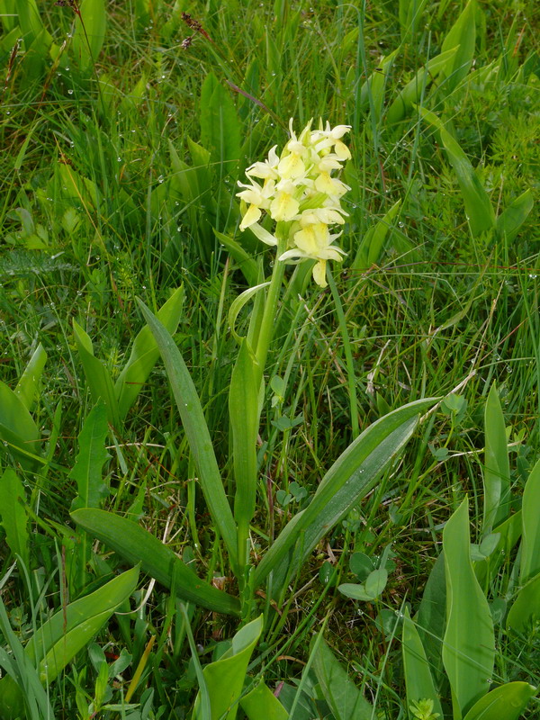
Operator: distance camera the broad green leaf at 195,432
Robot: Approximately 0.418 m
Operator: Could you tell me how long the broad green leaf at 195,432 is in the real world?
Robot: Approximately 0.105 m
